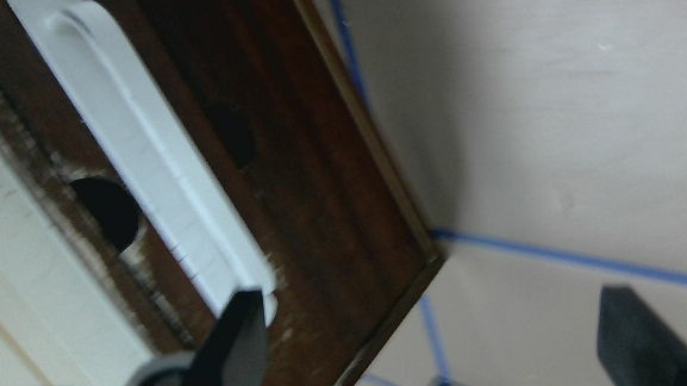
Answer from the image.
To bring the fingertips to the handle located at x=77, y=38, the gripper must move 0.149 m left, 0.071 m up and 0.094 m forward.
